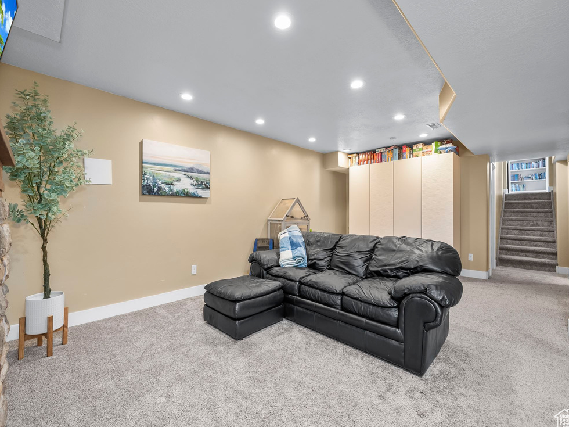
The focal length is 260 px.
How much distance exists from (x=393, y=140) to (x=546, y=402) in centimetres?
400

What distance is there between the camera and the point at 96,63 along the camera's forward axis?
2287mm

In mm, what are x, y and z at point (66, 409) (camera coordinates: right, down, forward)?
(-1251, 1121, 1520)

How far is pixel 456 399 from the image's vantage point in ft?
5.29

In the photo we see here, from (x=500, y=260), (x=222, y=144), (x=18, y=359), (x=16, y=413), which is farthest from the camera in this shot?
(x=500, y=260)

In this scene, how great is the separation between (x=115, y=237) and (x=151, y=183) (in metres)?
0.72

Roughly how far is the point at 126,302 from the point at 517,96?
4381 millimetres

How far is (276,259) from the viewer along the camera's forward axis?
3177 millimetres

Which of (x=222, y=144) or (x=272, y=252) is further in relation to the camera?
(x=222, y=144)

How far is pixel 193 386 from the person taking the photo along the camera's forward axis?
67.9 inches

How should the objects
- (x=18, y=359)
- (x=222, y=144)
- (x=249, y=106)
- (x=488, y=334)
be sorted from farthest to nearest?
(x=222, y=144), (x=249, y=106), (x=488, y=334), (x=18, y=359)

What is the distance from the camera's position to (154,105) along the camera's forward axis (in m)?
3.21

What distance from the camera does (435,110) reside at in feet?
10.8

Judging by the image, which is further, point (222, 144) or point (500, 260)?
point (500, 260)

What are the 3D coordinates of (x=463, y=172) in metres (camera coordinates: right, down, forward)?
(3.29, -0.76, 4.88)

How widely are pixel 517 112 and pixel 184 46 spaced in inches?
127

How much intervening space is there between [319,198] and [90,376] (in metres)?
4.57

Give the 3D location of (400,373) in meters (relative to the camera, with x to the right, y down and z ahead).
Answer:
(0.82, 1.12, 1.88)

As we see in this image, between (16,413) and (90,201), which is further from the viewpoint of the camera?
(90,201)

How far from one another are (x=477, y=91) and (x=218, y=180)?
123 inches

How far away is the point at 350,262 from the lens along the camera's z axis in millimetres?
2933

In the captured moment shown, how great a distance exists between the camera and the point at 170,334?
246cm

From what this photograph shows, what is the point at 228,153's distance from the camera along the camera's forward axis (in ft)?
13.0
